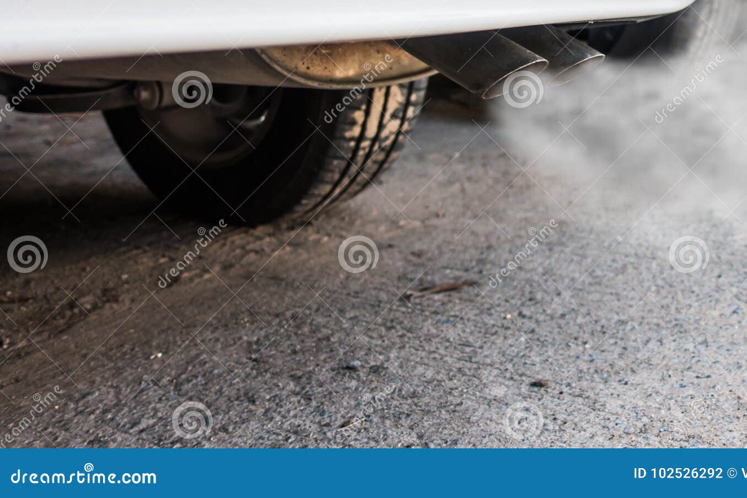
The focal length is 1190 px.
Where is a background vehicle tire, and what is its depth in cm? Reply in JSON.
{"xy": [265, 148], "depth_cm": 170.0}
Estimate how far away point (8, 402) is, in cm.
127.1
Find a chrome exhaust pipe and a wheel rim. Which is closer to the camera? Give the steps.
Chrome exhaust pipe: pixel (476, 59), depth ≈ 120.0 cm
Wheel rim: pixel (216, 125), depth ≈ 174.3 cm
Depths: 120.0 < 174.3
Closer to the camera: chrome exhaust pipe
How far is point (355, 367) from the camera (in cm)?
133.5
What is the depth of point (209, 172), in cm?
175.7
